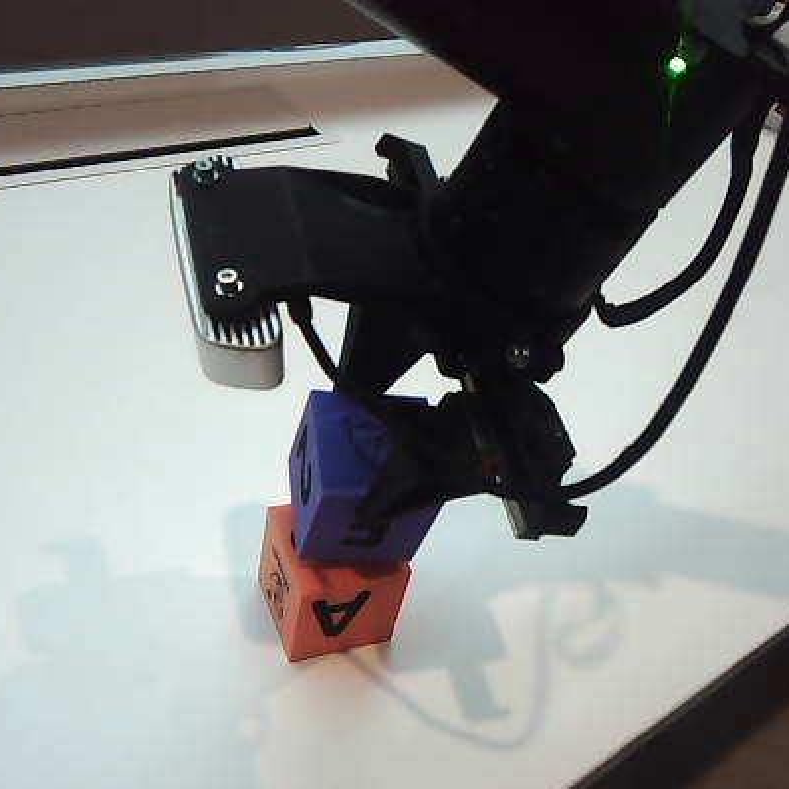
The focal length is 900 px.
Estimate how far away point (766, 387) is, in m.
0.652
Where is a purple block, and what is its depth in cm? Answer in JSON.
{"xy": [339, 450], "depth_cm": 34.6}
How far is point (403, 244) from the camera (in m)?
0.281
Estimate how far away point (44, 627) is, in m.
0.391
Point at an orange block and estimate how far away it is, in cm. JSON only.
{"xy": [328, 605], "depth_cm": 38.4}
